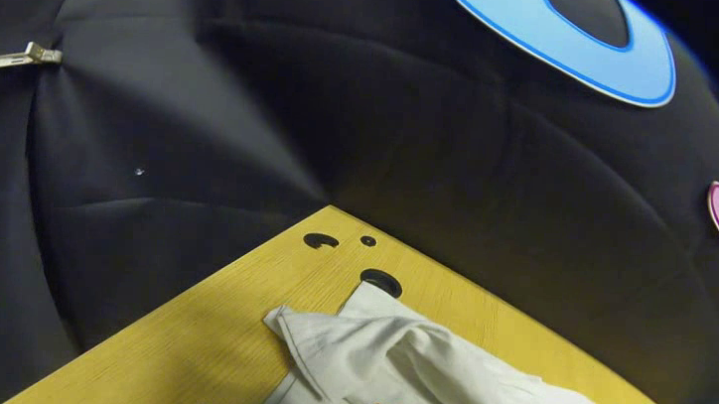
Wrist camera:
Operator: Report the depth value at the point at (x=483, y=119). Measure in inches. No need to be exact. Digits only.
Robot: 13
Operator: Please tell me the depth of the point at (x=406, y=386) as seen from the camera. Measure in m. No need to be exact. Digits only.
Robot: 0.21
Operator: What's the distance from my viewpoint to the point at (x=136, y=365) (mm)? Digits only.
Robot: 147
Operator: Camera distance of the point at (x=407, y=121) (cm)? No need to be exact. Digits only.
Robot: 37
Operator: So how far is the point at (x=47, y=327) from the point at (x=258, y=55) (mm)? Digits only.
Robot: 629
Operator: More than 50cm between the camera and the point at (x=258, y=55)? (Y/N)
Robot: N
